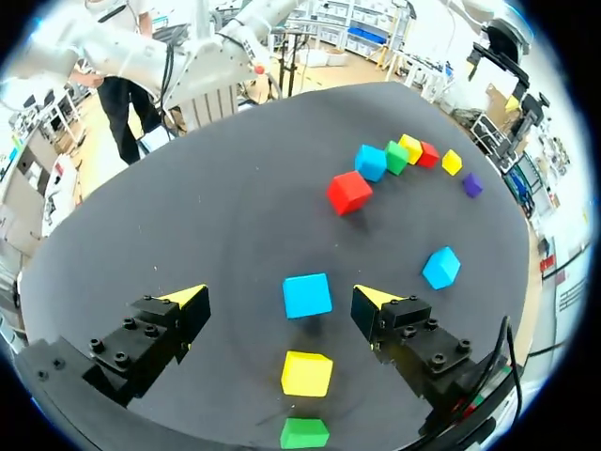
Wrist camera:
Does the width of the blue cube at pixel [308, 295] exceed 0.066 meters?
no
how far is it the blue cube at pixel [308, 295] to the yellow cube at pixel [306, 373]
It comes to 5.8 centimeters.
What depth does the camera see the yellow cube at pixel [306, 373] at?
About 10.4 centimeters from the camera.
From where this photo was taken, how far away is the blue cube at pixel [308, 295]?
About 13.2 centimeters.
